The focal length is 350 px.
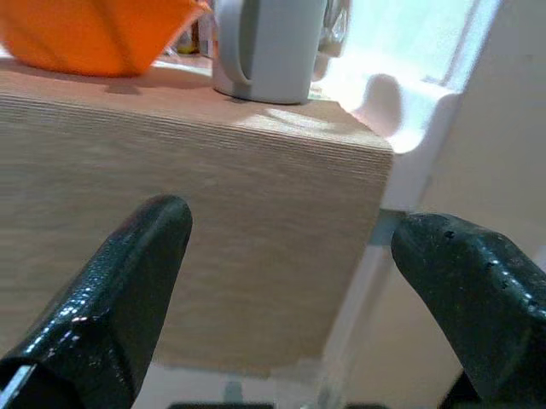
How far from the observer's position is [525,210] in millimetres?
190

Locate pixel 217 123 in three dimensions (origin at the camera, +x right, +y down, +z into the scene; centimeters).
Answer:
(-2.7, -3.7, 16.9)

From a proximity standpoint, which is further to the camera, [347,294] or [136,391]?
[347,294]

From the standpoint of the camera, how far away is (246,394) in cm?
27.5

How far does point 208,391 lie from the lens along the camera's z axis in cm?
27.3

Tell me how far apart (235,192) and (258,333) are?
4.28 inches

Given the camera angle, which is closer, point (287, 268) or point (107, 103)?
point (107, 103)

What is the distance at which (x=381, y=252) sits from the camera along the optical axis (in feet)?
0.666

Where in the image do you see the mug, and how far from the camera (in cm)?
[269, 47], 21.9 cm

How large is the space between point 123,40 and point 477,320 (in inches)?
8.99

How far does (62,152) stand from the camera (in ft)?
0.558

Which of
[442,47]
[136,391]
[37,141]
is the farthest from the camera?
[442,47]

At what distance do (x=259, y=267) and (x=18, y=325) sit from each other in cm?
17.0

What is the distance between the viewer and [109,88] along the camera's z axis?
0.202m

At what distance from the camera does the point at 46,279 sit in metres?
0.210

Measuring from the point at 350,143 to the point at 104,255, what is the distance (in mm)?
134

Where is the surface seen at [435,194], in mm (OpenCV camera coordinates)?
(87, -3, 185)

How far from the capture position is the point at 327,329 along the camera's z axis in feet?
0.767
